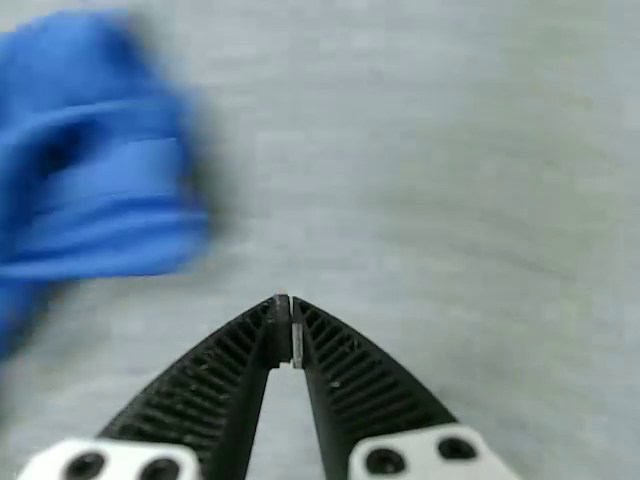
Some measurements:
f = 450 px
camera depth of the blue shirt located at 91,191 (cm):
19.4
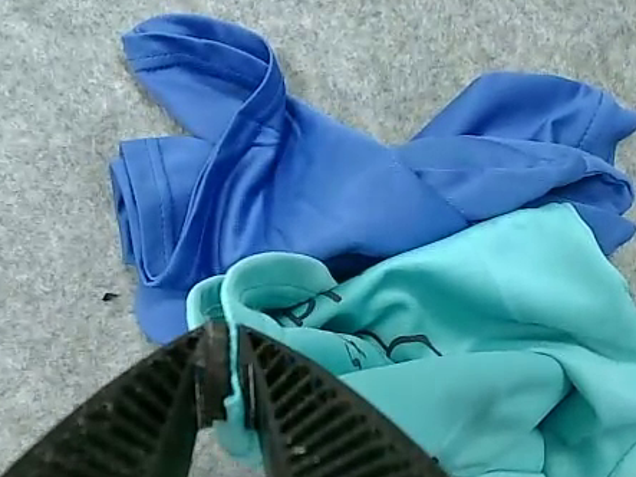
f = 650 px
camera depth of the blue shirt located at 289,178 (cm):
27.3
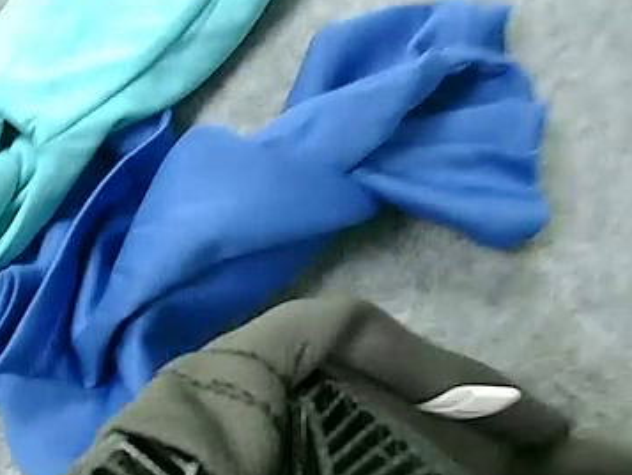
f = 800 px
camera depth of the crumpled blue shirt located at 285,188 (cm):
24.9
